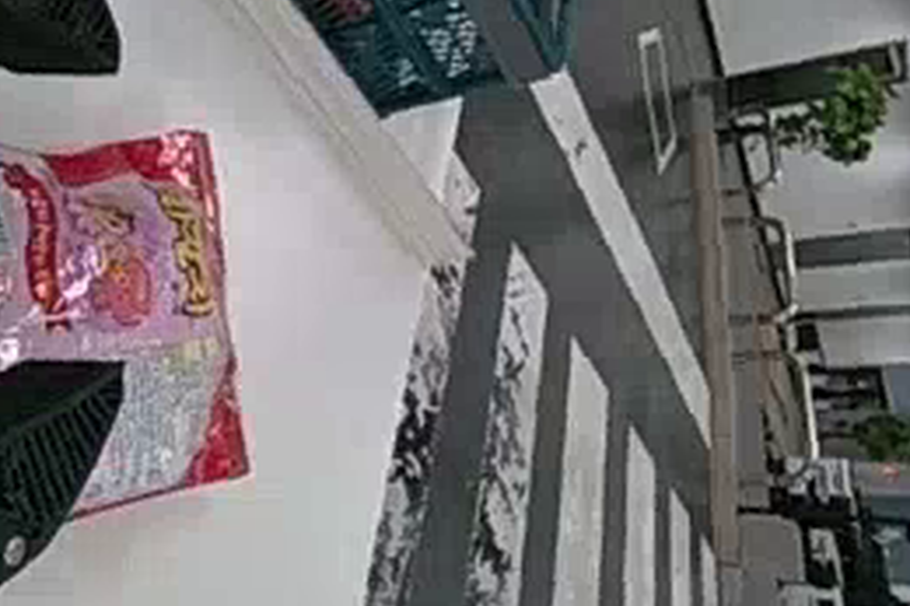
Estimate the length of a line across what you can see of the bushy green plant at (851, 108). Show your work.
True span: about 103.7 cm
Edges: (811, 149), (880, 80)
Span in pixels = sqrt((880 - 811)^2 + (149 - 80)^2) = 98 px
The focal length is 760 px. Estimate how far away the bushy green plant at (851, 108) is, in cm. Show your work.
Distance = focal length * true span / span in pixels = 760 * 103.7 / 98 = 804.2 cm
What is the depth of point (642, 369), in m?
4.452
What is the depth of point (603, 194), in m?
4.239
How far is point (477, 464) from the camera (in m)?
2.405
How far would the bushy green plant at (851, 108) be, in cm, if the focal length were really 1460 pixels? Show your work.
Distance = focal length * true span / span in pixels = 1460 * 103.7 / 98 = 1544.9 cm
